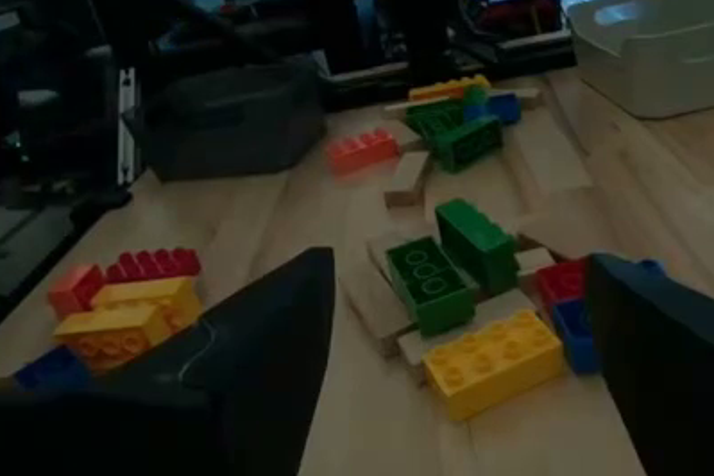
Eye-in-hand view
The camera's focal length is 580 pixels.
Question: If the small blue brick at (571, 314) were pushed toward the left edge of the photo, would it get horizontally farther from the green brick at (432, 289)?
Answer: no

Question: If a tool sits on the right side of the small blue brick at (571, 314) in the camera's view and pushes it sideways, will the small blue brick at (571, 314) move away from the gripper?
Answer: no

